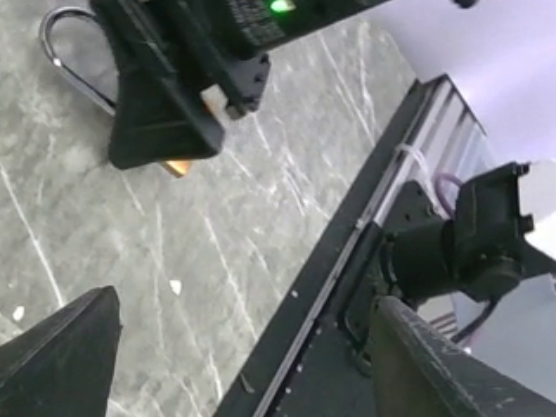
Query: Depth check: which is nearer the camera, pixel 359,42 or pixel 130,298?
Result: pixel 130,298
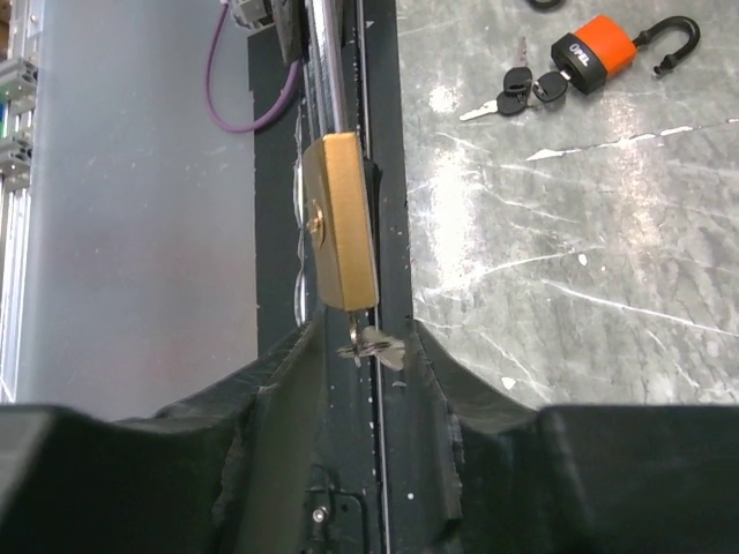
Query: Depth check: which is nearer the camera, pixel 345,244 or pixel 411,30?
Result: pixel 345,244
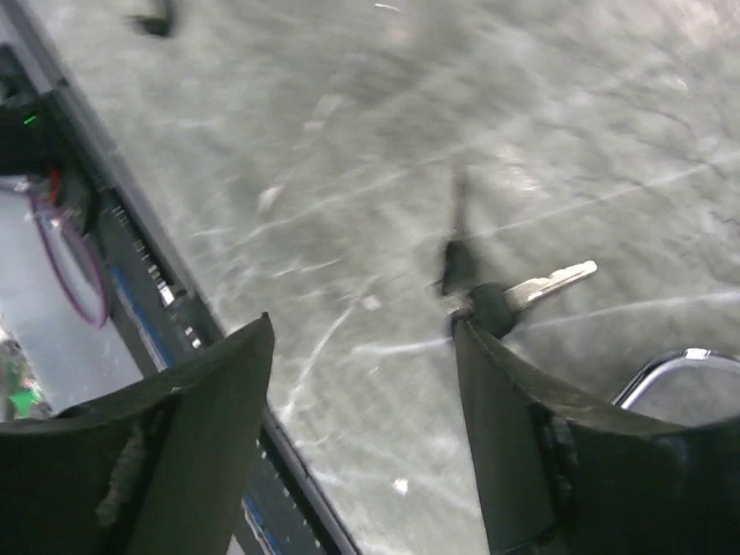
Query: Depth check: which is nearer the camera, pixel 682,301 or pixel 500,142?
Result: pixel 682,301
